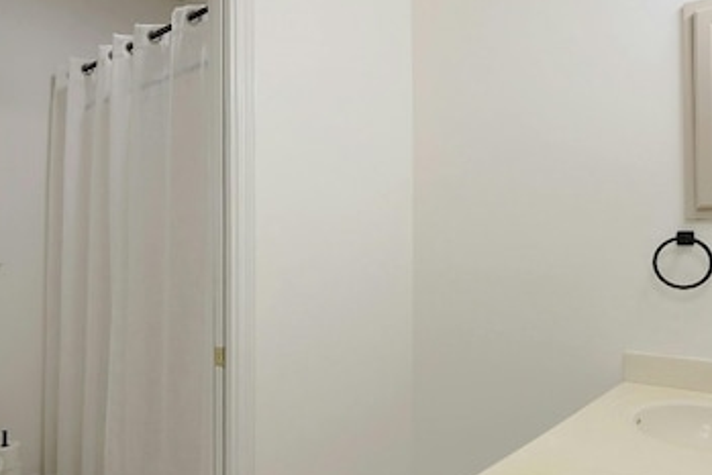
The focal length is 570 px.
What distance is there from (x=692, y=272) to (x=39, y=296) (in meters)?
2.90

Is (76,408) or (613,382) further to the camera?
(76,408)

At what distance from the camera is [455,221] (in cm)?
229

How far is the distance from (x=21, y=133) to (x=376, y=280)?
2031 millimetres

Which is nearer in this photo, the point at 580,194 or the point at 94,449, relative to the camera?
the point at 580,194

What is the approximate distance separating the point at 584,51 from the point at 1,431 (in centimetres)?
306

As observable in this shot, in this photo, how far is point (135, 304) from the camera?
2.42m

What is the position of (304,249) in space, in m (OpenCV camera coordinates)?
(-0.18, 0.05, 1.95)

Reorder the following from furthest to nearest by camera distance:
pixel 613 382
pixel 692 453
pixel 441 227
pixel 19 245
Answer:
pixel 19 245 > pixel 441 227 > pixel 613 382 > pixel 692 453

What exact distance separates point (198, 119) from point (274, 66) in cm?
46

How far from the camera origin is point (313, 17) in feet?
6.66

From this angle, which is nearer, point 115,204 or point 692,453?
point 692,453

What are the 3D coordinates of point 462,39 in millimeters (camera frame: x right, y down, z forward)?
(393, -747, 2319)

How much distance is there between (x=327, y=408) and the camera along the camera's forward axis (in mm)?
2008

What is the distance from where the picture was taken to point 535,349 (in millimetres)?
2072

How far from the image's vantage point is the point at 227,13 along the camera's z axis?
1.76m

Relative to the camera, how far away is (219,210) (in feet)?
5.73

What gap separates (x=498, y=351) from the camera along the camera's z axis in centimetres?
215

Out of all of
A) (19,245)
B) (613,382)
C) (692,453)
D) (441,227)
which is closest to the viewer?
(692,453)

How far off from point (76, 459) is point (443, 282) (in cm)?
203

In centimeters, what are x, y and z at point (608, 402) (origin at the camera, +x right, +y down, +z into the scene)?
(69, 46, 162)

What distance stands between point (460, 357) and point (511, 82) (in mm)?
1039

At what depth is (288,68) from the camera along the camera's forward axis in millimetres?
1931
